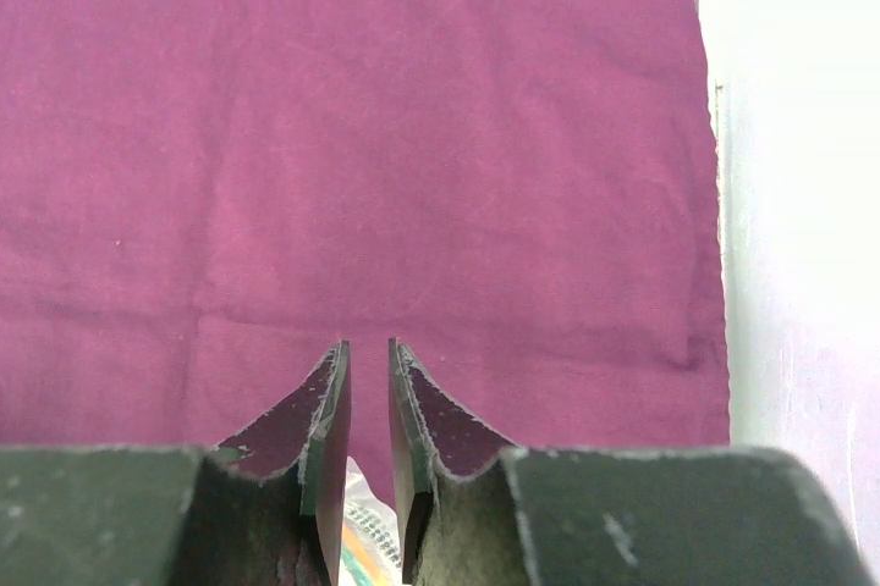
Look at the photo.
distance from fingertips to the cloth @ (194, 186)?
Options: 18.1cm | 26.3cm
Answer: 18.1cm
